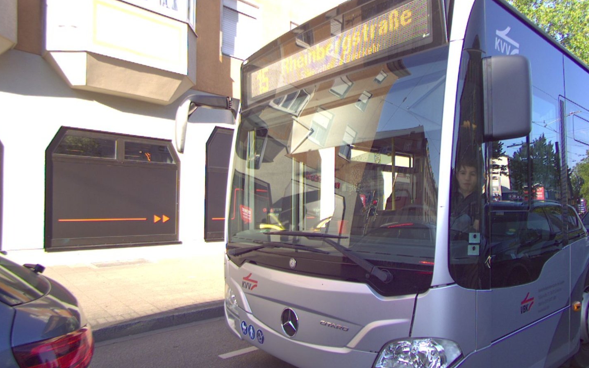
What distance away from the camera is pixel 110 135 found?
8.94m

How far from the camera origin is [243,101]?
415cm

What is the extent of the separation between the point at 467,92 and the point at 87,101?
816cm

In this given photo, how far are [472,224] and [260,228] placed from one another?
70.5 inches

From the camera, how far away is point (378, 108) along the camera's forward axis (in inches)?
115

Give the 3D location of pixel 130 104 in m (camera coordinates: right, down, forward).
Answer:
(-3.71, -1.73, 9.19)

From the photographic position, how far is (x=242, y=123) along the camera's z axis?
13.9 ft

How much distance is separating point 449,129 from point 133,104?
8.43 m

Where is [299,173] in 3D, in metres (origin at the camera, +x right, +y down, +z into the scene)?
(0.05, -0.12, 4.86)

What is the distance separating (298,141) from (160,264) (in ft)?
19.9

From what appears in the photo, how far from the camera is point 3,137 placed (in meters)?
7.53

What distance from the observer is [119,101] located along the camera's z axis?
9.04m

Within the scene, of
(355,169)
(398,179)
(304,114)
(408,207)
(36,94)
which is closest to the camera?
(408,207)

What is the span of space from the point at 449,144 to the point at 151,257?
8234mm

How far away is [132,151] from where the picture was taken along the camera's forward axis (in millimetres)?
18811

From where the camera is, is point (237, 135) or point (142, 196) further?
point (142, 196)

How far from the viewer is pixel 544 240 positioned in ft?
9.71

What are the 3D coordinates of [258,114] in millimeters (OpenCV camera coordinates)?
(-344, -632, 3898)

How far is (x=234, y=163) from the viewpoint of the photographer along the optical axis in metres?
4.03

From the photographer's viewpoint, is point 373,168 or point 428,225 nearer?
point 428,225

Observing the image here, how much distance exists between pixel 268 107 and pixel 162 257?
21.9ft

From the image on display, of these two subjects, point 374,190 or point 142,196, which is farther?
point 142,196

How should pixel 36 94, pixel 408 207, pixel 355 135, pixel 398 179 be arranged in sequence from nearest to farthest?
pixel 408 207 → pixel 355 135 → pixel 398 179 → pixel 36 94
